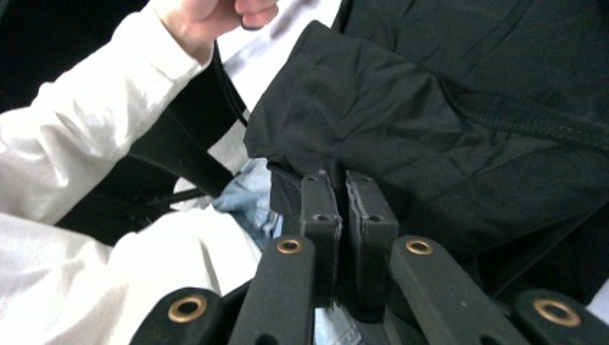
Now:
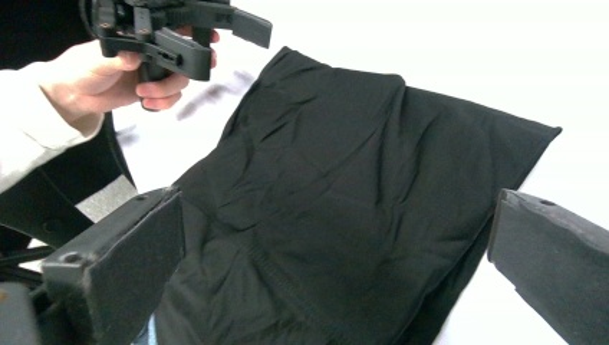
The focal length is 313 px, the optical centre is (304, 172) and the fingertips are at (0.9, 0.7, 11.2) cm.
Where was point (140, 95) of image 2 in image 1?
[239, 12]
